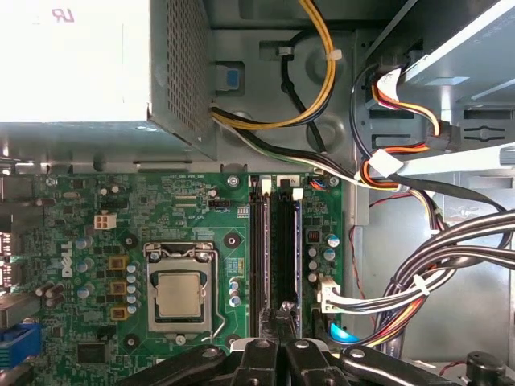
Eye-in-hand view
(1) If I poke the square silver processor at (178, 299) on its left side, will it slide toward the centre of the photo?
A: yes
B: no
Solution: A
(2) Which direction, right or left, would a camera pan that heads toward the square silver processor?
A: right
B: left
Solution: B
